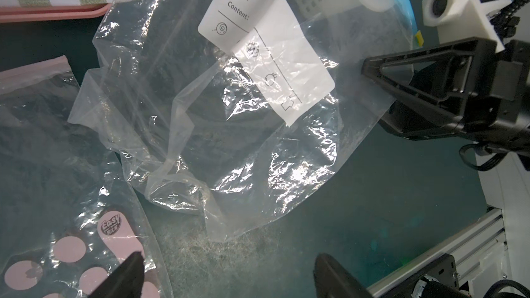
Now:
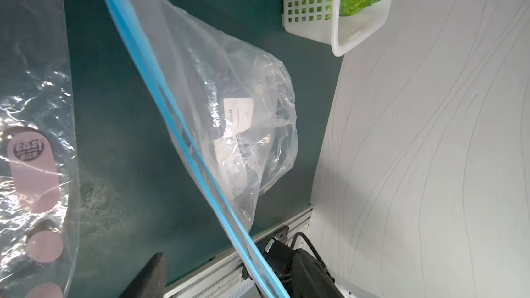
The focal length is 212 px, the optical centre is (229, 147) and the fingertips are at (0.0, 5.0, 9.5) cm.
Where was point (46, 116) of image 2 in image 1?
[115, 196]
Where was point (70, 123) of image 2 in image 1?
[131, 194]
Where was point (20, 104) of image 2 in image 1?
[96, 196]
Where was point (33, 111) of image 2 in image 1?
[106, 196]
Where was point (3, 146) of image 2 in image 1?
[97, 228]
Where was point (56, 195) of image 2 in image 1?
[141, 252]
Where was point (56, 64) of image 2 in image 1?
[106, 157]
